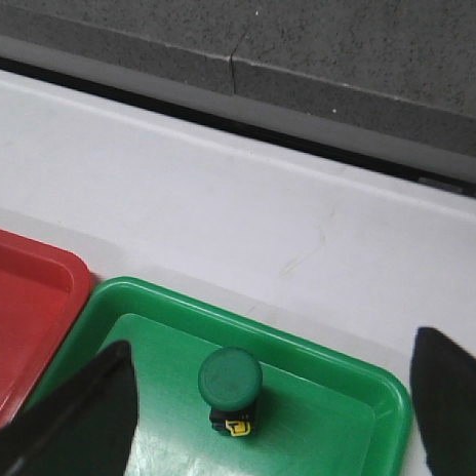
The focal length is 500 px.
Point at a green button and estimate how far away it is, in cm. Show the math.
Pixel: (231, 373)
Edge pixels: (198, 379), (261, 379)
Apparent size = 261 - 198 = 63 px
Actual size ≈ 3.7 cm
Depth = focal length × actual size / apparent size = 500 × 3.7 / 63 = 29.4 cm
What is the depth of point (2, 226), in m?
0.454
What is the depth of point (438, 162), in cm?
45.2
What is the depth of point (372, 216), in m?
0.450
